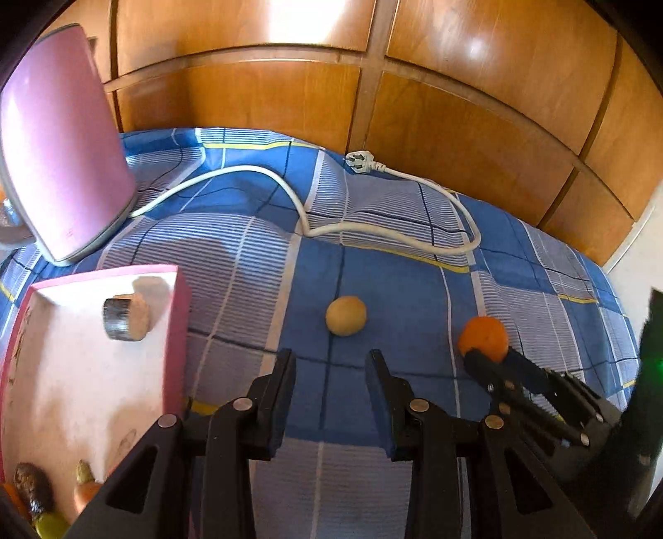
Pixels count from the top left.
**Would the small yellowish round fruit at (346, 313) go between two walls 1 cm apart? Answer yes or no.**
no

**how far away is the small yellowish round fruit at (346, 313) from the camera in this shot
Measure in cm. Leave out the unit.**
16.1

